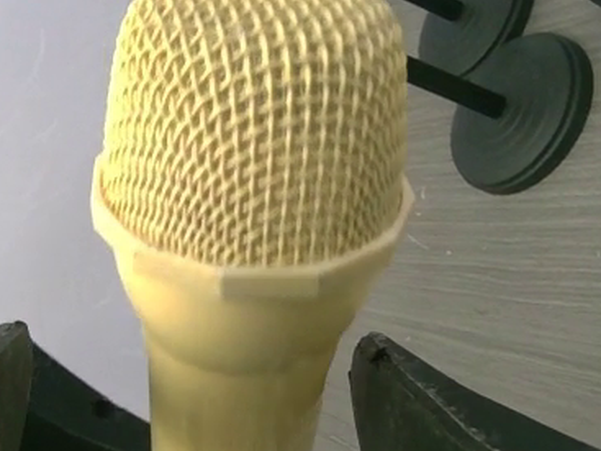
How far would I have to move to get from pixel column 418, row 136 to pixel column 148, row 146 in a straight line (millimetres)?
The Euclidean distance from pixel column 418, row 136 to pixel column 148, row 146 measures 532 millimetres.
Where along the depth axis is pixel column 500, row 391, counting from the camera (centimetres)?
The distance from the camera to pixel column 500, row 391 is 46.1 centimetres.
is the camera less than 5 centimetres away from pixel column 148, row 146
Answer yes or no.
no
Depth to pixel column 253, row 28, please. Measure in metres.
The estimated depth of pixel column 253, row 28 from the camera is 0.101 metres.
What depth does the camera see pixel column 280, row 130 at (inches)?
The z-distance from the camera to pixel column 280, row 130 is 4.0 inches.
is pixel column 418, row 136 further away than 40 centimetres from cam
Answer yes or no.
yes
